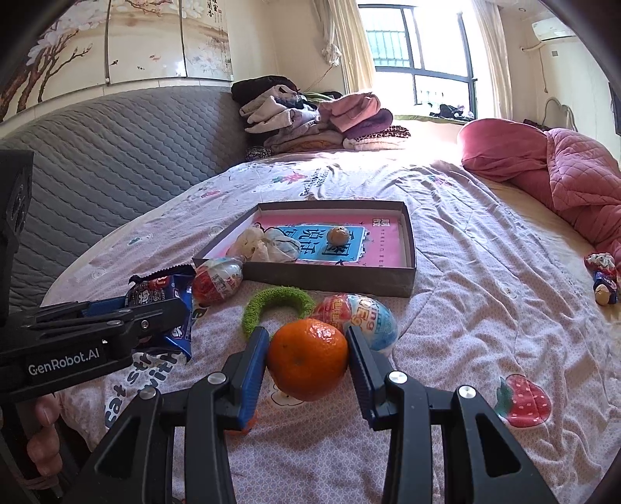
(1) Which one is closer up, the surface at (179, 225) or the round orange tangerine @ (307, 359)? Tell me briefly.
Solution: The round orange tangerine @ (307, 359) sits closer.
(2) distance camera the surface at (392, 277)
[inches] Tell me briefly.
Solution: The surface at (392, 277) sits about 9.6in away.
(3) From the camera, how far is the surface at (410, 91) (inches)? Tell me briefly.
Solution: Maybe 93.6in.
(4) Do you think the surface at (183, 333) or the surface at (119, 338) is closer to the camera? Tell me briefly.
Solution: The closer one is the surface at (119, 338).
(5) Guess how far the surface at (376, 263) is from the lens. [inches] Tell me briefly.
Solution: The surface at (376, 263) sits about 11.9in away.
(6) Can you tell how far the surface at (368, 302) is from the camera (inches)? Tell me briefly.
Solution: That's 7.0in.
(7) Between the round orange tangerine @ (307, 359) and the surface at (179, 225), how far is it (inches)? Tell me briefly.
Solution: Straight line: 22.6in.
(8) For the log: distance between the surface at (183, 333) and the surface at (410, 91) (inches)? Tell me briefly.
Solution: Around 145.9in.
